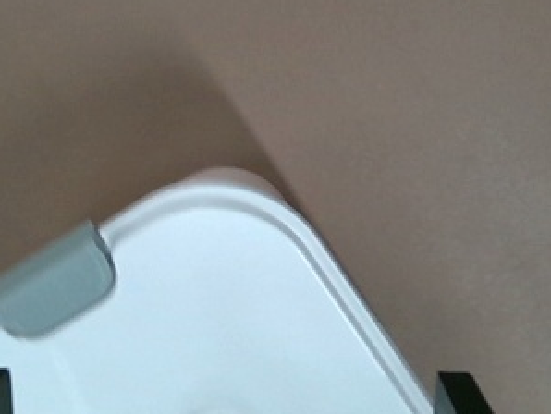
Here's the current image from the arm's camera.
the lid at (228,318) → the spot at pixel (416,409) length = 108 millimeters
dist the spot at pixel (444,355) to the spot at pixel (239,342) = 229 millimeters
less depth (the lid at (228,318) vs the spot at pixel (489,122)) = The lid at (228,318)
